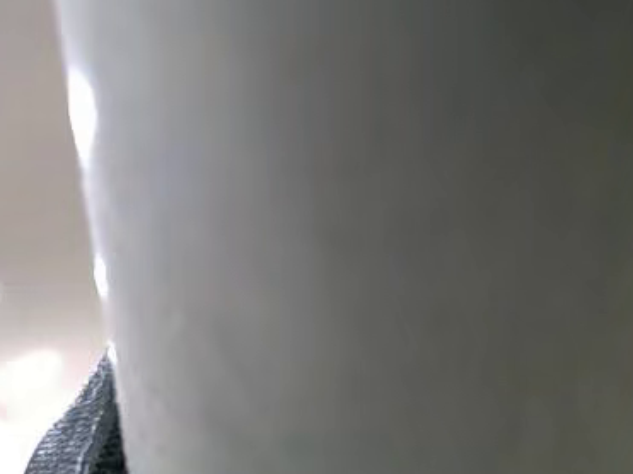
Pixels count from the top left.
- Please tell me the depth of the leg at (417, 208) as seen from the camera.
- about 66 millimeters
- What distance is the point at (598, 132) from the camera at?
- about 66 millimeters
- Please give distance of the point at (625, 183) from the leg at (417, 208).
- about 21 millimeters
